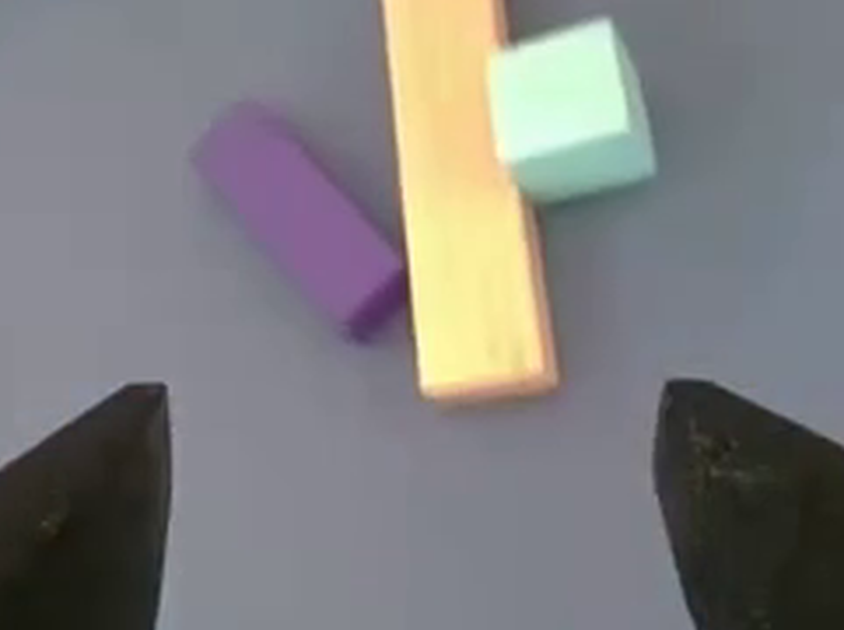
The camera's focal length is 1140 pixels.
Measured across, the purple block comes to 2.6 cm.
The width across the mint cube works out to 3.1 cm.
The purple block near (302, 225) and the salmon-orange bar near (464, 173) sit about 4.5 cm from each other.
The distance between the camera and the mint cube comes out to 24.6 cm.
